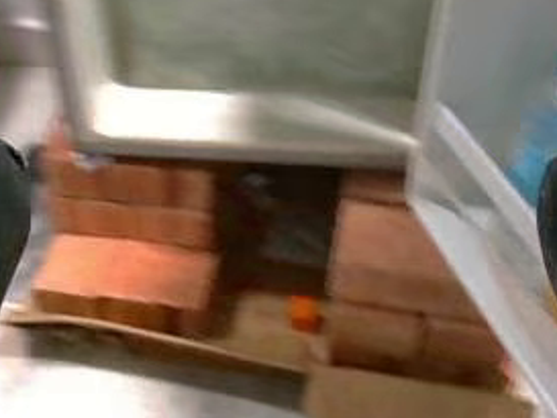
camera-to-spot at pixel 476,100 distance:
0.662m
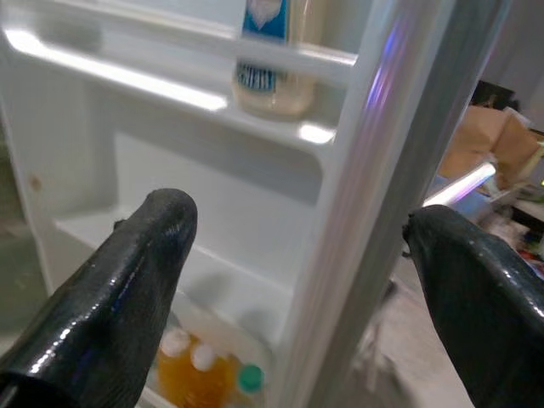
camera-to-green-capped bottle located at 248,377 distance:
0.395m
